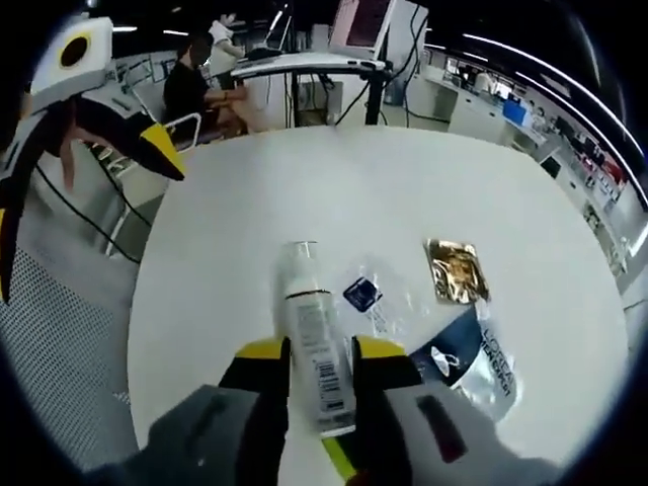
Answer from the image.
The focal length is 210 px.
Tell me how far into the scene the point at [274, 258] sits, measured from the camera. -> 16.9 cm or so.
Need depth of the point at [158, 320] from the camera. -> Close to 12.5 cm.
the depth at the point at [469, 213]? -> It's roughly 21.8 cm from the lens.
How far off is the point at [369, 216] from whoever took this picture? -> About 20.3 cm.
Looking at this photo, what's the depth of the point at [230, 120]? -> Maybe 123.9 cm.
